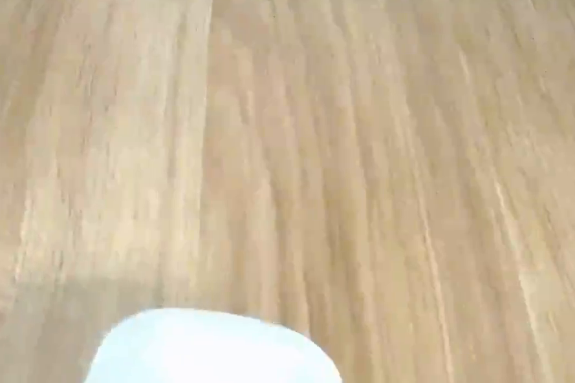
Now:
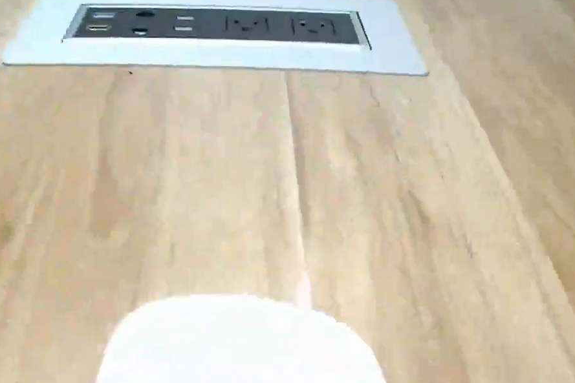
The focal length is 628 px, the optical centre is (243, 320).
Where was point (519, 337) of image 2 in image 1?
[126, 52]
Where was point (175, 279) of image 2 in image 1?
out of view
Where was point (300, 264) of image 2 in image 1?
out of view
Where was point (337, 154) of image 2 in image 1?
out of view
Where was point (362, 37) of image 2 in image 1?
out of view
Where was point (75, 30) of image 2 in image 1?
out of view
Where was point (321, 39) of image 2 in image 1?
out of view
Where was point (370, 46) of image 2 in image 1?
out of view
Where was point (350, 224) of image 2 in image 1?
out of view
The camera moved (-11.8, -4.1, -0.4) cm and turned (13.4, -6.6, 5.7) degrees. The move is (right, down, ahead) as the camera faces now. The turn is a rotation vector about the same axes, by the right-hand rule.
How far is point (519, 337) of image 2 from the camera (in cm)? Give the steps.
Match in image 1: (126, 52)
Lens distortion: too large to triangulate
Estimated depth ≈ 22.0 cm
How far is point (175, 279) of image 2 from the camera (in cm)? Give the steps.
Match in image 1: out of view, so can't triangulate
Estimated depth ≈ 23.4 cm
